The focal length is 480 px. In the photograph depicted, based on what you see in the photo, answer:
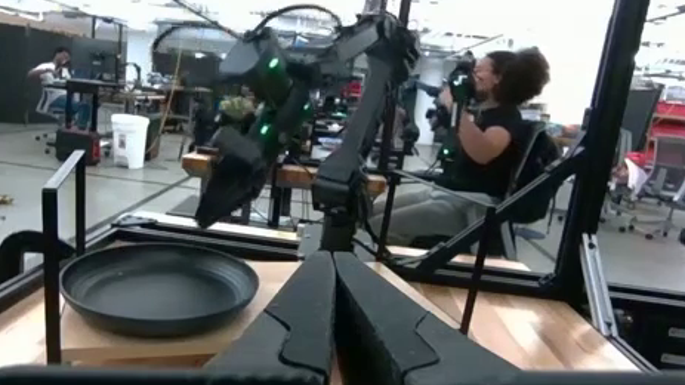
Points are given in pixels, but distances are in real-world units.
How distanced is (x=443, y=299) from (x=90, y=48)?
543.7 centimetres

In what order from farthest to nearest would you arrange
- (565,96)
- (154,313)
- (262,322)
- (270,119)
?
1. (565,96)
2. (270,119)
3. (154,313)
4. (262,322)

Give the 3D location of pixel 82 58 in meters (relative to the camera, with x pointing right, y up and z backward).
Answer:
(-2.865, 1.478, -4.982)

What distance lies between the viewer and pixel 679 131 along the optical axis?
5.545m

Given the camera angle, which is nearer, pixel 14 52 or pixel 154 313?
pixel 154 313

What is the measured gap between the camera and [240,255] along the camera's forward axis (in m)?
0.764

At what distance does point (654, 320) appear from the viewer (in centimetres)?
78.3

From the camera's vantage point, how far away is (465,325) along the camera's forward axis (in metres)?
0.538

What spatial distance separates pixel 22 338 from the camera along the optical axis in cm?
44.8

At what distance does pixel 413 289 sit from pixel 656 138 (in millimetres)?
5774

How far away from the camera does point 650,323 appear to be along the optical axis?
30.83 inches

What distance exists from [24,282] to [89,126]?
17.948 ft

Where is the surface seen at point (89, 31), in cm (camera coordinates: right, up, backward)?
(-278.4, 177.2, -498.7)

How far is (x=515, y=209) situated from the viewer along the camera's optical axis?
0.760 metres

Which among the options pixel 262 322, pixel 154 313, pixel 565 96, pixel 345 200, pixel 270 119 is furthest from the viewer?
pixel 565 96

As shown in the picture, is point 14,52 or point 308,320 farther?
point 14,52

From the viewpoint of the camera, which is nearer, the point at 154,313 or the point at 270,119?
the point at 154,313

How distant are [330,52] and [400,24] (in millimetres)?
202

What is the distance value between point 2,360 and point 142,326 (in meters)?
0.152

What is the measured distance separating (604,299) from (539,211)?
0.514 ft

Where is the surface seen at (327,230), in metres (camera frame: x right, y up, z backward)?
(-0.025, -0.060, -0.770)

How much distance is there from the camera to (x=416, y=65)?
0.831 metres

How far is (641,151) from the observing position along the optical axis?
18.105ft
